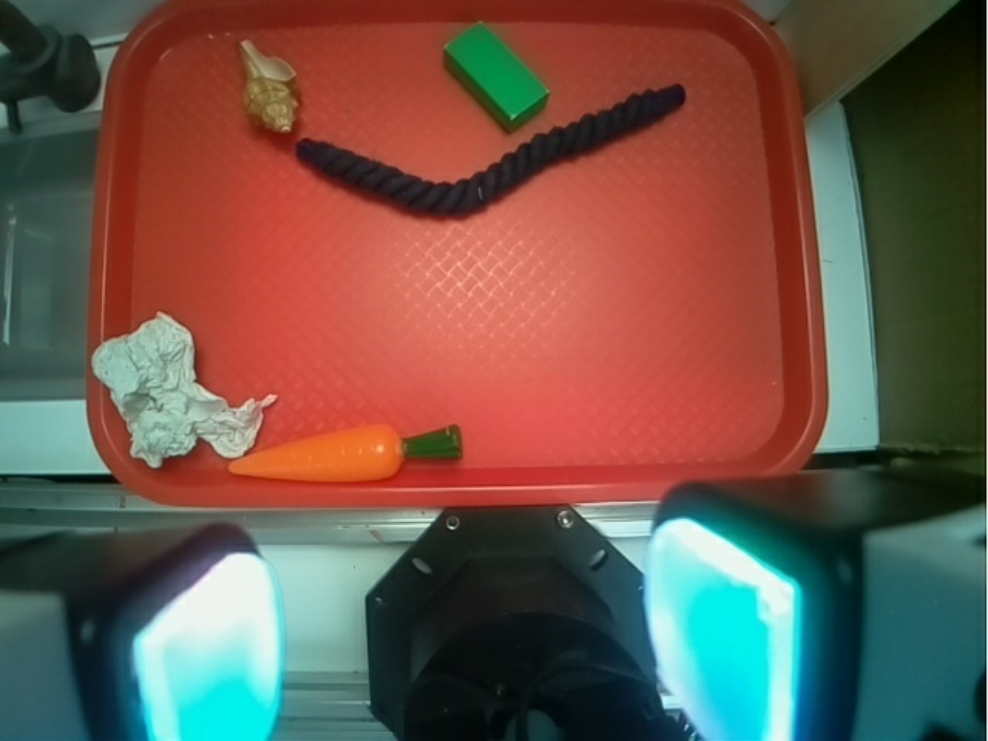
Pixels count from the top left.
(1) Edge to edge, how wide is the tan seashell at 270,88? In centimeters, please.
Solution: I'd estimate 2.7 centimeters.
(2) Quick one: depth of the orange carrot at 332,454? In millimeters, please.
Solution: It's about 262 millimeters away.
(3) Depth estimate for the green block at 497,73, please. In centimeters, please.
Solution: I'd say 27.8 centimeters.
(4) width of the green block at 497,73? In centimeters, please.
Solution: Approximately 3.4 centimeters.
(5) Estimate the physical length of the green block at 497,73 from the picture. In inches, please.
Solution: close to 2.5 inches
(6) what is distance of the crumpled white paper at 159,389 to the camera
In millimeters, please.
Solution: Maybe 256 millimeters.
